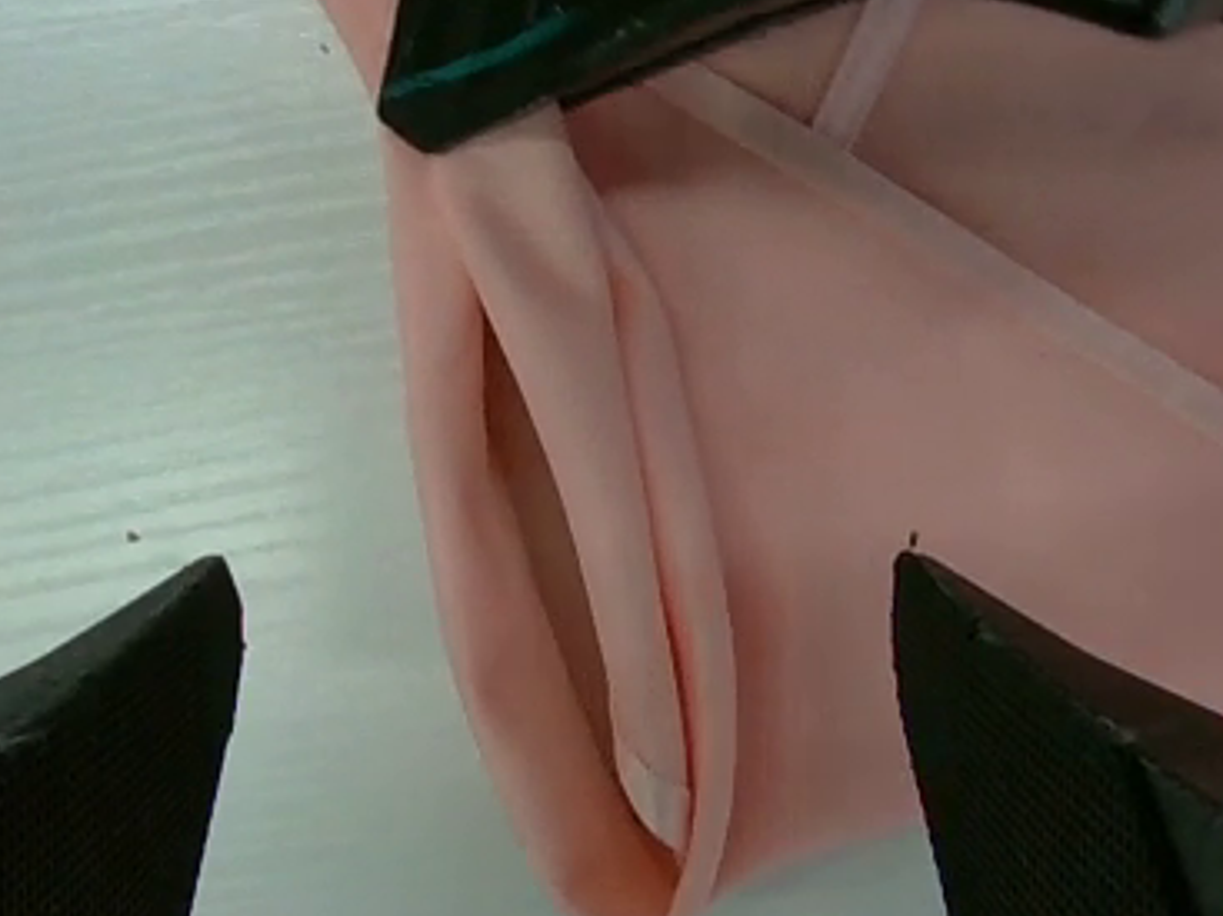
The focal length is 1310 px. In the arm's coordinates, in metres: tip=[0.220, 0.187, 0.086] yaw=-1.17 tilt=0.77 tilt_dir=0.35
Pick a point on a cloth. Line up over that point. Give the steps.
Cloth: at (1191, 338)
Where the gripper would land: (538, 499)
Gap right in the image ≈ 0.113 m
Gap up in the image ≈ 0.025 m
Image right, in the arm's axes = (cos(yaw), sin(yaw)) = (cos(-1.17), sin(-1.17)) = (0.390, -0.921)
Image up, in the arm's axes = (-sin(yaw), cos(yaw)) = (0.921, 0.390)
Move = gap right * image right + gap up * image up = 0.113 * (0.390, -0.921) + 0.025 * (0.921, 0.390) = (0.067, -0.094) m
New position = tip + move = (0.220, 0.187) + (0.067, -0.094) = (0.287, 0.093) m
Distance to move = sqrt(0.067^2 + (-0.094)^2) = 0.115 m
Lined up before moving (within 0.02 m)? 0.115 >= 0.02, so no
